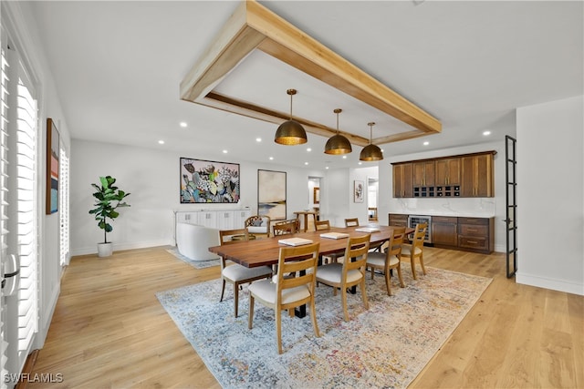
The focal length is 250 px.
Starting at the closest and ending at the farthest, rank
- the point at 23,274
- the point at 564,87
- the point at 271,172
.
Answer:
the point at 23,274, the point at 564,87, the point at 271,172

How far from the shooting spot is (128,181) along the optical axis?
609cm

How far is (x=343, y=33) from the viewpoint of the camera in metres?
1.96

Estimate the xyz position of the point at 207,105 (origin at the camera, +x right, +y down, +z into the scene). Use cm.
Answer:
(-103, -109, 311)

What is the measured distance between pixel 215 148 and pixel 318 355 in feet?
17.5

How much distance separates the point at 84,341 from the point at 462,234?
6.60 m

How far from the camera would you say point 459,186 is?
5.93 metres

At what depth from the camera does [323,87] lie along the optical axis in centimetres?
285

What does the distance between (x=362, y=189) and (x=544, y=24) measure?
893 cm

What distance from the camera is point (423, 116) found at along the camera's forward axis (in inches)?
144

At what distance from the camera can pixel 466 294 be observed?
126 inches

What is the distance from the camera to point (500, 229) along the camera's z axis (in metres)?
5.70

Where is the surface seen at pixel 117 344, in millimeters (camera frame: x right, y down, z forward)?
(-1491, 1284, 2174)

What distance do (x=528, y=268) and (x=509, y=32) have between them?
10.5 ft

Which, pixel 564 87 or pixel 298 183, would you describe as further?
pixel 298 183

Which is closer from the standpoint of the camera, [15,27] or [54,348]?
[15,27]

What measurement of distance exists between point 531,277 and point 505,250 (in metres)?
2.47

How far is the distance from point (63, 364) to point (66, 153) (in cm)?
373

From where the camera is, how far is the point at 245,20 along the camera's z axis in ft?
5.27

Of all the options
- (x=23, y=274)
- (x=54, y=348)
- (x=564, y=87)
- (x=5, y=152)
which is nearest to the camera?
(x=5, y=152)

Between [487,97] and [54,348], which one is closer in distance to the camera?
[54,348]

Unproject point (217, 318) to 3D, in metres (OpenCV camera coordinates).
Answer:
(-0.76, 1.27, 2.61)

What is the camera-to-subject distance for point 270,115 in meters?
3.69
